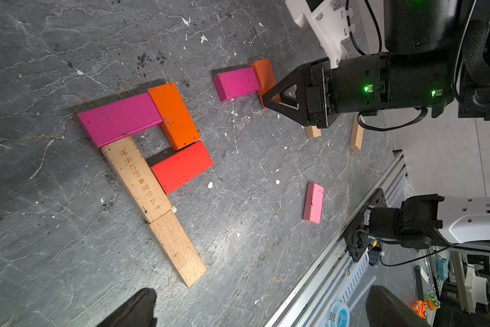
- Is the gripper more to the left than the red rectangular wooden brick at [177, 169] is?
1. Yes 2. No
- 2
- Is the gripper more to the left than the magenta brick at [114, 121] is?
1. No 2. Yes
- 1
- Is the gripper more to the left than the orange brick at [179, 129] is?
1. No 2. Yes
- 1
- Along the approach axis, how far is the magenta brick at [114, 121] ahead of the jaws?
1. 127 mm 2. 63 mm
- 1
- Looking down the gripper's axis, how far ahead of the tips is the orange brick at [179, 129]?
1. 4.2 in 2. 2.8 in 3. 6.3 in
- 3
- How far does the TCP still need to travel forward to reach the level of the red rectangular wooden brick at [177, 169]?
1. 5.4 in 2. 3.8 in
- 1
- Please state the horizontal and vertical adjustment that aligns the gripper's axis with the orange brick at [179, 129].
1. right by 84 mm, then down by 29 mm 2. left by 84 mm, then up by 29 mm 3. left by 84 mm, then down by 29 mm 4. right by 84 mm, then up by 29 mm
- 2
